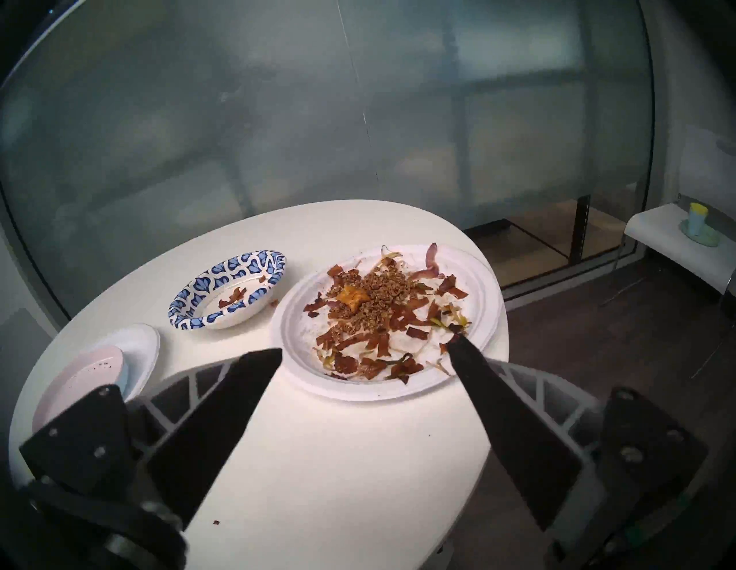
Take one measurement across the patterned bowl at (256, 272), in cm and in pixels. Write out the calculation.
True size ≈ 16.8 cm
Edge pixels: (170, 322), (285, 265)
Apparent size = sqrt((285 - 170)^2 + (322 - 265)^2) = 128 px
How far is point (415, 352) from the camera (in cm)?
26.4
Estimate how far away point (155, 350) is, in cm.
32.8
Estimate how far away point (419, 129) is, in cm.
84.4
